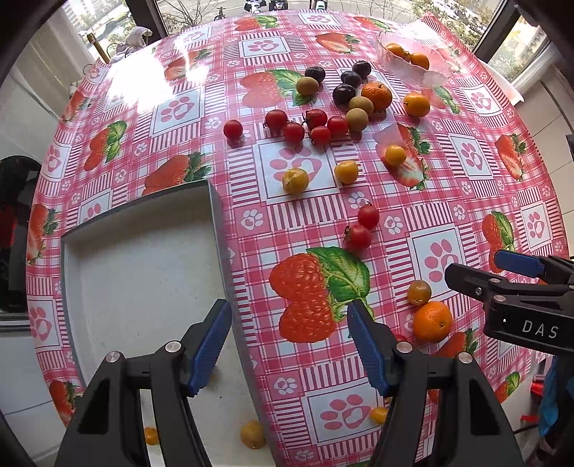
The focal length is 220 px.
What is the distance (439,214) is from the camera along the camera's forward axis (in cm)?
19.4

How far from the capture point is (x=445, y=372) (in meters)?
0.058

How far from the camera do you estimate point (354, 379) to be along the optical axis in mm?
167

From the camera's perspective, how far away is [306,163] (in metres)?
0.202

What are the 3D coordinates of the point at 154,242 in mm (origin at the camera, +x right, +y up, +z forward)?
(-129, 2, 184)

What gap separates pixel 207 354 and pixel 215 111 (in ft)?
0.809

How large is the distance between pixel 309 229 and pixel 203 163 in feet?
0.410

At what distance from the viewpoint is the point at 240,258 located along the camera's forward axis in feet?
0.609

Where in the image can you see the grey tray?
(143, 259)

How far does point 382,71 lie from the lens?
23.6 cm

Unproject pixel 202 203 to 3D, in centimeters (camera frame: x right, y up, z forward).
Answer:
(-7.6, 3.7, 18.3)

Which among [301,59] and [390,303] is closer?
[390,303]

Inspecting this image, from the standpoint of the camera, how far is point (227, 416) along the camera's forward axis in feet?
0.510

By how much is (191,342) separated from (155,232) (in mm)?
149

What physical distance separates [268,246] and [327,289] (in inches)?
2.43

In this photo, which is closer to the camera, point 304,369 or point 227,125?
point 304,369

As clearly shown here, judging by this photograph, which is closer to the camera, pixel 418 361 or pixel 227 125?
pixel 418 361

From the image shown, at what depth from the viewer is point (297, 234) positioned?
0.190 meters
